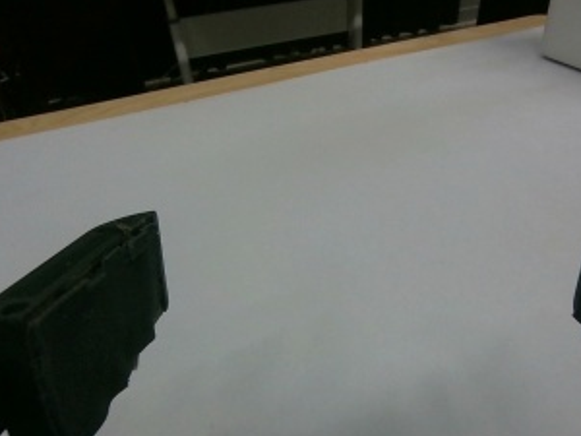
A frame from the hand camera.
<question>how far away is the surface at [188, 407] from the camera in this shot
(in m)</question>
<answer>0.170 m</answer>
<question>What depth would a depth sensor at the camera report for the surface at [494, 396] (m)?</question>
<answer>0.160 m</answer>
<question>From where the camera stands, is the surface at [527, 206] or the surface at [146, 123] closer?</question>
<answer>The surface at [527, 206]</answer>
